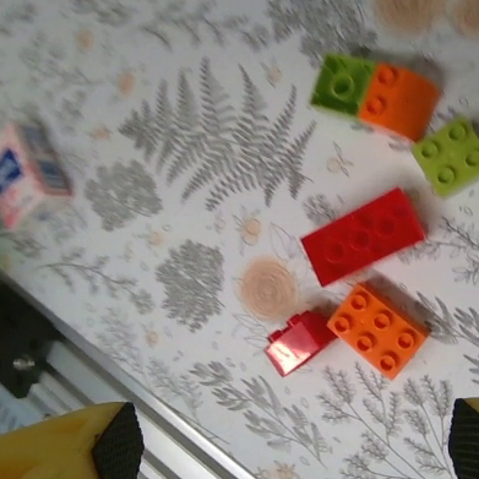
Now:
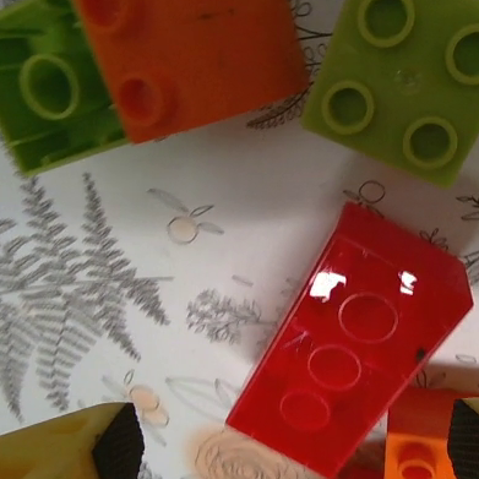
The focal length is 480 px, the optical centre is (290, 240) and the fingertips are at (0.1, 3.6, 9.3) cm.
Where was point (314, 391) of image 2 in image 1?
[344, 245]
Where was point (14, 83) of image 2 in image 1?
[329, 77]
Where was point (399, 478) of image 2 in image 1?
[349, 302]
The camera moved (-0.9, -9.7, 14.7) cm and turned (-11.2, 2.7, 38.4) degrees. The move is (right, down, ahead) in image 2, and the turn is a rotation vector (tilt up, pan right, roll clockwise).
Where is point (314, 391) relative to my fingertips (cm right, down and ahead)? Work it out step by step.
In image 1: (344, 245)
Lens distortion: small
With the camera's turn undone = (344, 245) rotated by (11.2, -2.7, -38.4) degrees = (284, 129)
Parallax in y = 129 - 391 = -262 px
Pixels from centre = 129 - 240 = -111 px
Depth = (focal length * move down - pixels from centre * move ahead) / parallax = (480 * (-9.7) - (-111) * 14.7) / (-262) = (-4656 - (-1631.7)) / (-262) = -3024.3 / (-262) = 11.5 cm
Right of the camera = (x - centre x) * depth / focal length = (314 - 290) * 11.5 / 480 = 0.6 cm
Down from the camera = (y - centre y) * depth / focal length = (391 - 240) * 11.5 / 480 = 3.6 cm
Offset = (right, down, depth) - fingertips = (0.6, 3.6, 11.5) - (0.1, 3.6, 9.3) = (0.5, 0.0, 2.2) cm
Would closing now pinch that exact spot? no
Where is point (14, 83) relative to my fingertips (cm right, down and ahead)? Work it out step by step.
In image 1: (329, 77)
Lens distortion: small
With the camera's turn undone = (329, 77) rotated by (11.2, -2.7, -38.4) degrees = (158, -10)
Parallax in x = 158 - 14 = 144 px
Pixels from centre = 158 - 290 = -132 px
Depth = (focal length * move right - pixels from centre * move ahead) / parallax = (480 * (-0.9) - (-132) * 14.7) / 144 = (-432 - (-1940.4)) / 144 = 1508.4 / 144 = 10.5 cm
Right of the camera = (x - centre x) * depth / focal length = (14 - 290) * 10.5 / 480 = -6.0 cm
Down from the camera = (y - centre y) * depth / focal length = (83 - 240) * 10.5 / 480 = -3.4 cm
Offset = (right, down, depth) - fingertips = (-6.0, -3.4, 10.5) - (0.1, 3.6, 9.3) = (-6.1, -7.0, 1.2) cm
Would closing now pinch that exact spot? no
